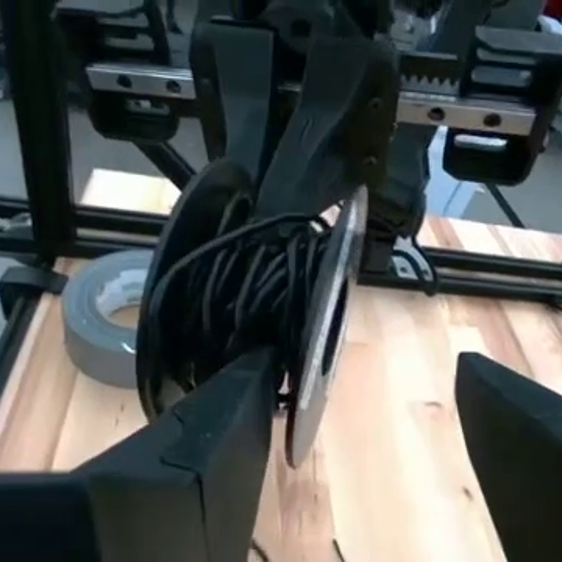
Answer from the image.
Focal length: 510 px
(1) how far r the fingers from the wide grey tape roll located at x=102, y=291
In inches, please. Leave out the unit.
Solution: 16.6
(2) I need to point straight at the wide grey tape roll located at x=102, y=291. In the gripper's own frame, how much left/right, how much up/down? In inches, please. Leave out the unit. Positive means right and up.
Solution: -8.5, -4.6
